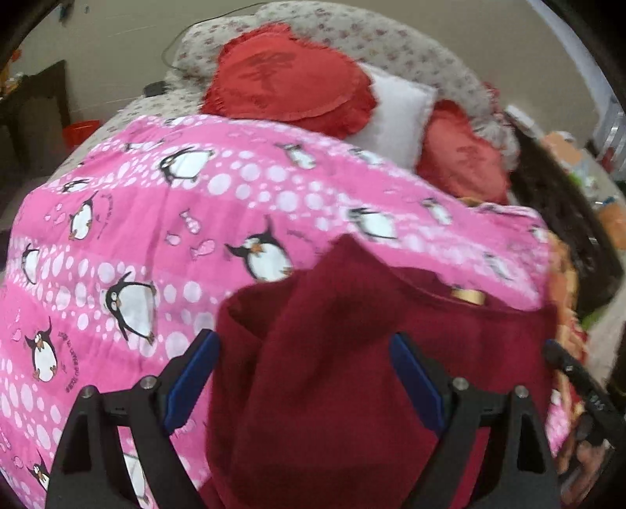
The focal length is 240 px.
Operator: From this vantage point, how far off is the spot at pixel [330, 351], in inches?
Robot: 5.2 inches.
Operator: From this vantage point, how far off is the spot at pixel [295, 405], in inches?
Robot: 4.6 inches.
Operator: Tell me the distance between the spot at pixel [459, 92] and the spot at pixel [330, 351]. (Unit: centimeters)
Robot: 90.6 centimeters.
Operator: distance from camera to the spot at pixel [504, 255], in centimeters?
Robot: 26.1 centimeters.
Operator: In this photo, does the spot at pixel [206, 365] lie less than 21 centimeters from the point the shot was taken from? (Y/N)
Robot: Y.
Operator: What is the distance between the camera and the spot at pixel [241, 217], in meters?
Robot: 0.183 meters.
